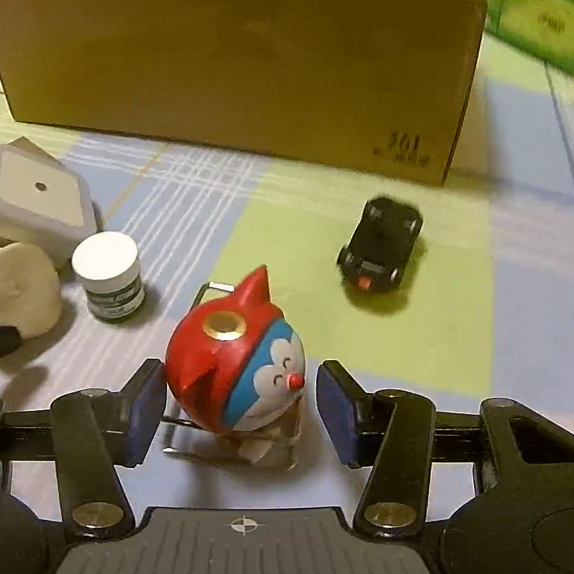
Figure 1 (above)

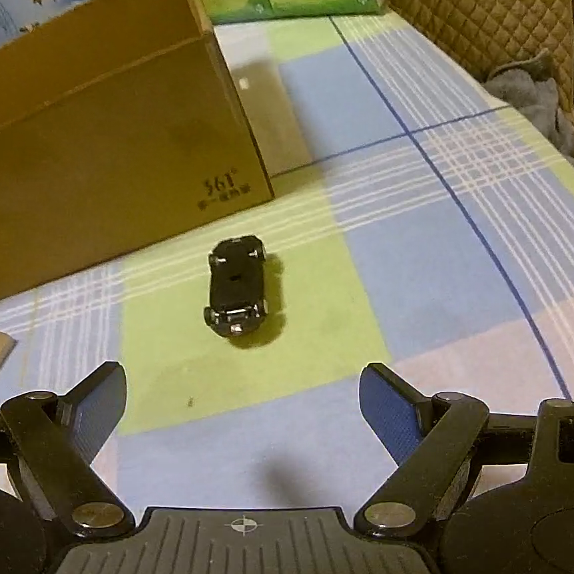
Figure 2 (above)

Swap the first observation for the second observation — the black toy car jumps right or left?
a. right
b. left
b. left
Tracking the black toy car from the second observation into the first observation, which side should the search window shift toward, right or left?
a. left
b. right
b. right
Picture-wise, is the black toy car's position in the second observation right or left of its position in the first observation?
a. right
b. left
b. left
